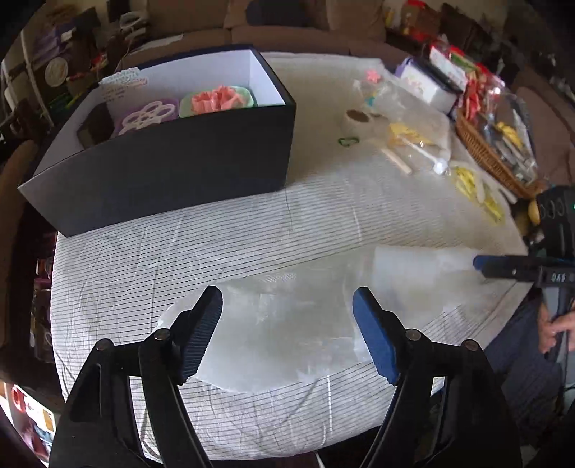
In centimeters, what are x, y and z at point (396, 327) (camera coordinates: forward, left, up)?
(7.7, -4.6, -3.9)

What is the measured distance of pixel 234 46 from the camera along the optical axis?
295mm

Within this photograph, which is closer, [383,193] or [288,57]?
[383,193]

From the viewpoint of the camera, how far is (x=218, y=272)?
213 millimetres

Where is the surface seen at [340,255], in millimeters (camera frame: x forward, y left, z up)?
(235, -59, -25)

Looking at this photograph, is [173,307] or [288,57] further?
[288,57]

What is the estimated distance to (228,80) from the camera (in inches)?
13.91

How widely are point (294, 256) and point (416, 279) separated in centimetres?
14.9

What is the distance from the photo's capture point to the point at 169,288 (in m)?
0.198

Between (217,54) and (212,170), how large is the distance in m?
0.282

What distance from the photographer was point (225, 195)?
251mm

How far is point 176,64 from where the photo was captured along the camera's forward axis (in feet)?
0.936

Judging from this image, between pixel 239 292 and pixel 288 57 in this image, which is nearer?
pixel 239 292

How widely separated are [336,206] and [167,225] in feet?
0.671

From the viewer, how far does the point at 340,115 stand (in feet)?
1.249

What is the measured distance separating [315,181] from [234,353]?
0.224m

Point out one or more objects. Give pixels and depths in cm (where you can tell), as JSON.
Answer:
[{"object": "black box", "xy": [172, 172], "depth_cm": 19.6}, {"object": "striped tablecloth", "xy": [143, 270], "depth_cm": 20.3}, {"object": "tape roll", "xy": [359, 120], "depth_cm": 33.5}, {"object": "wicker basket", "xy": [482, 154]}, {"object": "clear plastic glove", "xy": [287, 341]}, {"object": "green cutter", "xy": [347, 140], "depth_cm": 33.9}]

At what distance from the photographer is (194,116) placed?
0.501 feet
